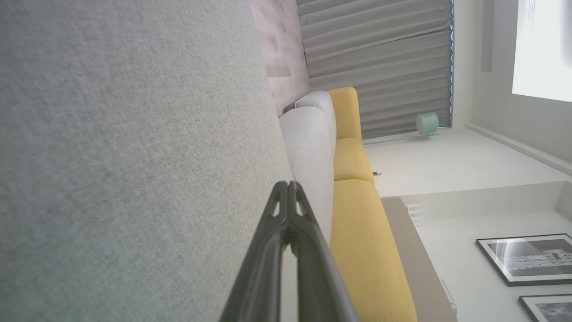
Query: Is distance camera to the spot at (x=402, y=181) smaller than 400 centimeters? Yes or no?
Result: Yes
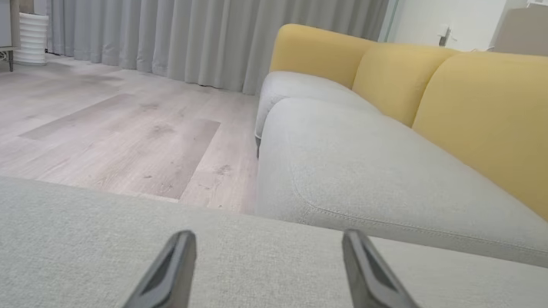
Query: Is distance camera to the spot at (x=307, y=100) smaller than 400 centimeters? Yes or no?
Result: Yes
